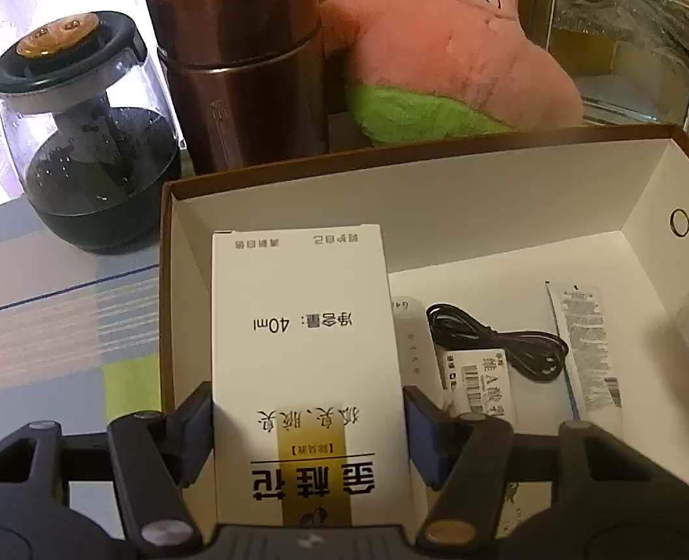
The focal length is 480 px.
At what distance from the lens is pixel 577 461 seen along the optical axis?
0.254 ft

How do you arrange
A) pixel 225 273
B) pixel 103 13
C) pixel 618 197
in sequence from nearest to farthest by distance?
pixel 225 273 < pixel 103 13 < pixel 618 197

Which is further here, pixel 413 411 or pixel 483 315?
pixel 483 315

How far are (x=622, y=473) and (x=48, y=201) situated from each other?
0.34m

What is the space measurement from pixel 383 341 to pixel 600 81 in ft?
1.42

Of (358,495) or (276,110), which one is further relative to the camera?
(276,110)

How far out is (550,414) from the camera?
28.0 cm

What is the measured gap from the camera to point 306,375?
0.457 ft

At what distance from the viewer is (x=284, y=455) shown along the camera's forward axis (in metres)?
0.13

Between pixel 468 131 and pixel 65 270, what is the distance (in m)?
0.32

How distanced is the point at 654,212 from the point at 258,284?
12.74 inches

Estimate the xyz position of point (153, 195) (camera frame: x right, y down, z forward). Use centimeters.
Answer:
(-13.4, -6.0, 32.1)

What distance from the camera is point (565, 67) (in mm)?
417

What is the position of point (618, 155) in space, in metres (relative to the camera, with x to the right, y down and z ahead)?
(0.187, -0.084, 0.284)

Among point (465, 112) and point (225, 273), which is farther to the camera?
point (465, 112)

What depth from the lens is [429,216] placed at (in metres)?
0.29

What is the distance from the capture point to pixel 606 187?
0.31 m

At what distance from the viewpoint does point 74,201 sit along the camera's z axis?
0.943 ft

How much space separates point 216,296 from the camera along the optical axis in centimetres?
14.7

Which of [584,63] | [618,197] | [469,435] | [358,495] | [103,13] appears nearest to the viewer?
[469,435]

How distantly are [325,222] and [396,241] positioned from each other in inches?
2.13

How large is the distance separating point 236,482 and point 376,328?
0.203ft

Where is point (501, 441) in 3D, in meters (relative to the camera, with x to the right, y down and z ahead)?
(0.033, 0.033, 0.092)
